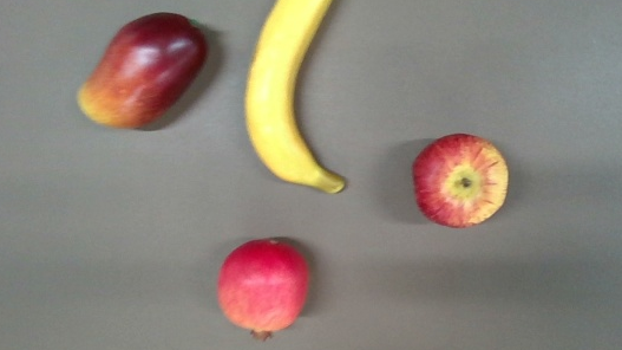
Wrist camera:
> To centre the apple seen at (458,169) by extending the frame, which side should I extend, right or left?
Right
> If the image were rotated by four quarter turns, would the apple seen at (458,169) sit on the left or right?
Right
